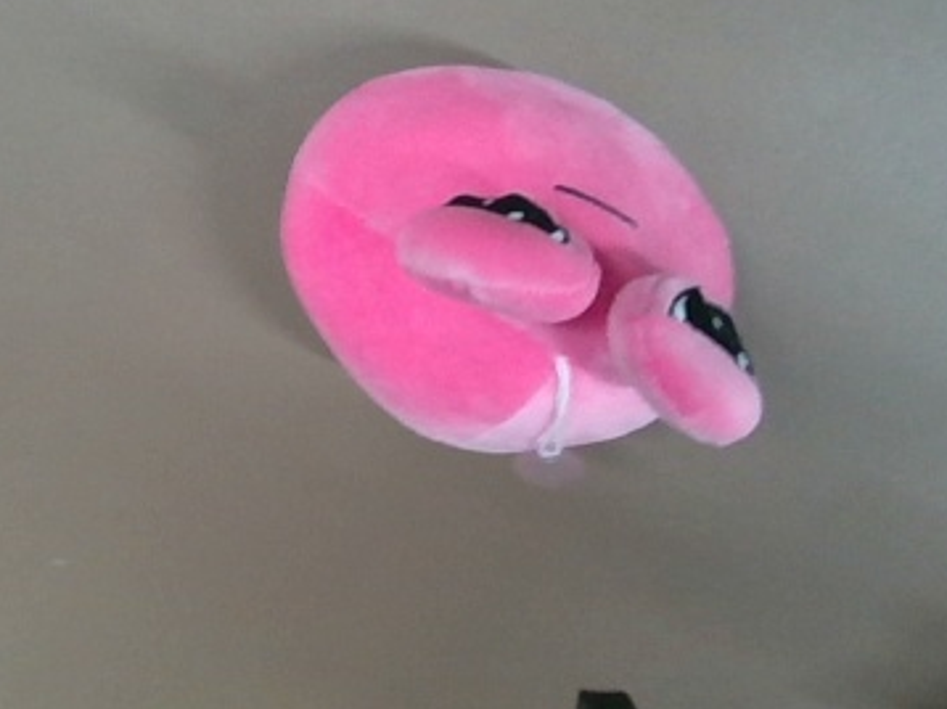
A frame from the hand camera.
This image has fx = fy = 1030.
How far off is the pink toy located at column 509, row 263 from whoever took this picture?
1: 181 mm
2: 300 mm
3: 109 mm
2

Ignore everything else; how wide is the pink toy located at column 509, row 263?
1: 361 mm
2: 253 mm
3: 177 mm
3

